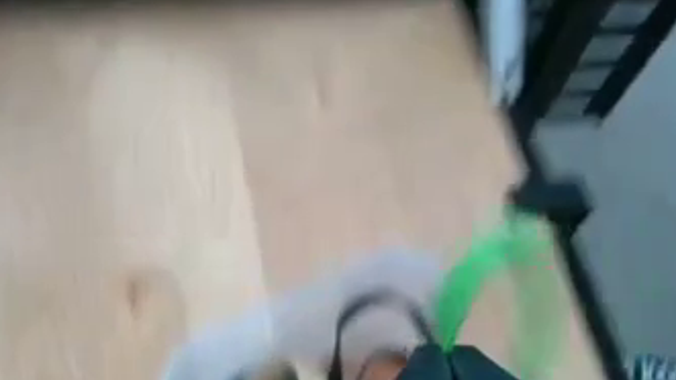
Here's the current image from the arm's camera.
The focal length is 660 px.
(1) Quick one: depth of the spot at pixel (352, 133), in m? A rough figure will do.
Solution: 0.46 metres
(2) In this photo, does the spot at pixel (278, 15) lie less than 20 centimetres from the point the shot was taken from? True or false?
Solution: False
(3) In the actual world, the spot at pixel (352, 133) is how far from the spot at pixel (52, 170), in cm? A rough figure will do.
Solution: 19 centimetres
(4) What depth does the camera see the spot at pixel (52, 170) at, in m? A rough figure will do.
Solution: 0.42 metres
